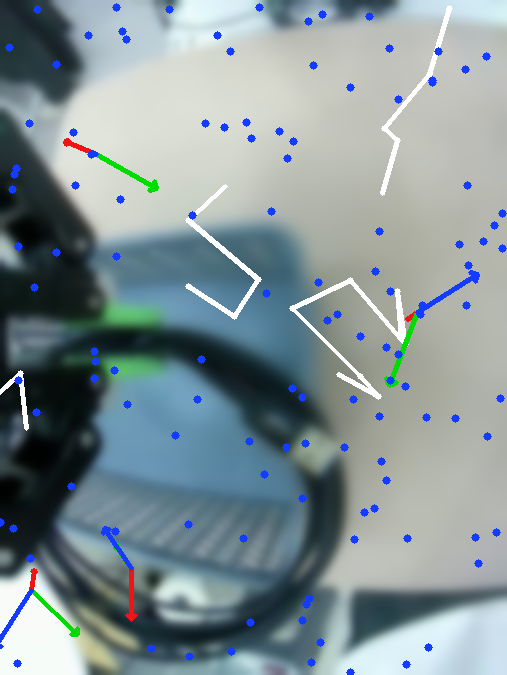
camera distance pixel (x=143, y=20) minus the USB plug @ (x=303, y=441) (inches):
47.8
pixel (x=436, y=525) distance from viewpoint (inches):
11.0
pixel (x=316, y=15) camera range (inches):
17.5
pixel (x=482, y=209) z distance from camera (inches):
10.8
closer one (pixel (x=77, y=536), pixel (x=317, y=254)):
pixel (x=77, y=536)
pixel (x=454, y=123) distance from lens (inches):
11.0
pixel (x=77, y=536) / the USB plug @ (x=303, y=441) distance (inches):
9.6
